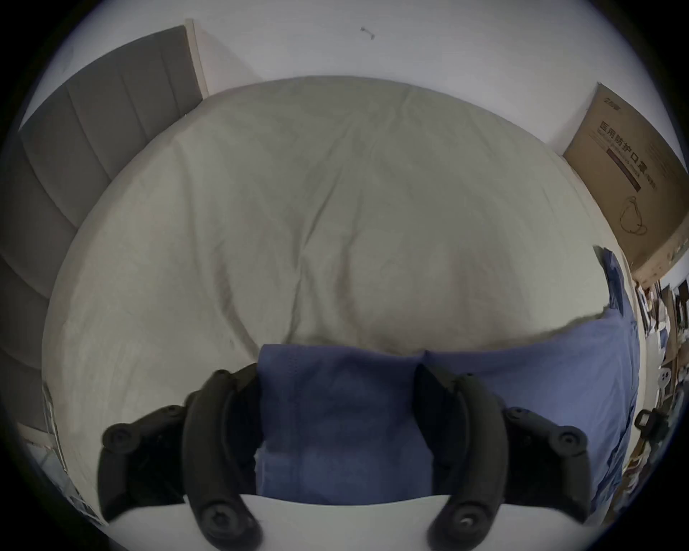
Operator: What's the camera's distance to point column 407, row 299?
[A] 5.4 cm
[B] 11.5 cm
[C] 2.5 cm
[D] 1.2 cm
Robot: [B] 11.5 cm
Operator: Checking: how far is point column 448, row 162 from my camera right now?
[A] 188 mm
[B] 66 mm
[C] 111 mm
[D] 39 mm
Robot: [A] 188 mm
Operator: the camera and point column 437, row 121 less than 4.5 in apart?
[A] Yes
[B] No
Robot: [B] No
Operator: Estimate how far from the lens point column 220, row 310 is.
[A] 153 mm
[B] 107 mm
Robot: [B] 107 mm
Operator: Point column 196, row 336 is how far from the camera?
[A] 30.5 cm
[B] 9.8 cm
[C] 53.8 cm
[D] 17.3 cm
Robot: [B] 9.8 cm
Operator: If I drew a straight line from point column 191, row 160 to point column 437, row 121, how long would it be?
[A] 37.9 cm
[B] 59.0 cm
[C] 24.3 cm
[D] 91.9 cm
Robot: [A] 37.9 cm
